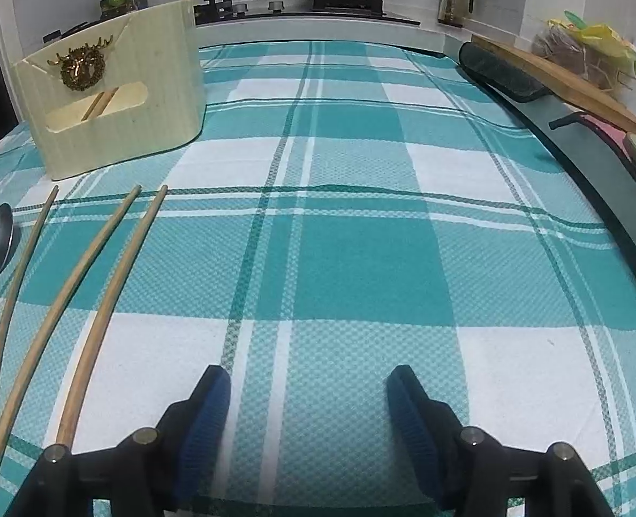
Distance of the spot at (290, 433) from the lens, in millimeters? 104mm
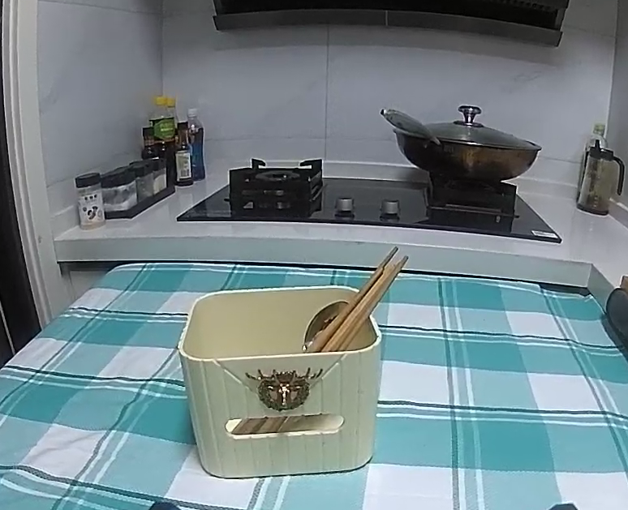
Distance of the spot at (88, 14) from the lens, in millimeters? 955mm
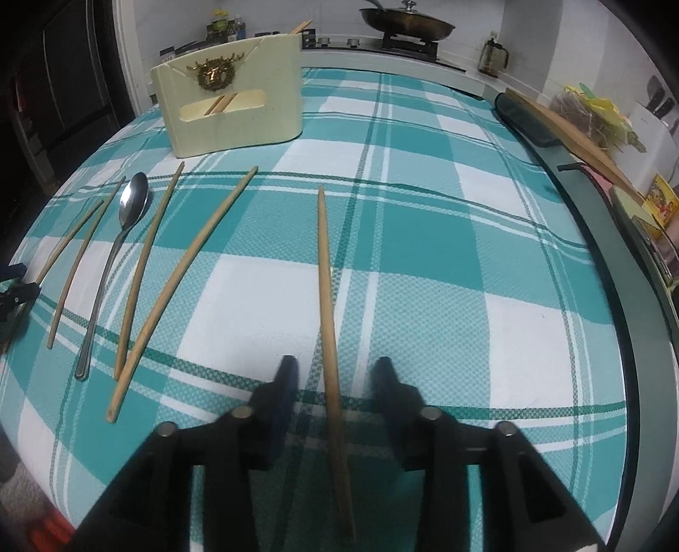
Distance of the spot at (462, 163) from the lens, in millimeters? 239mm
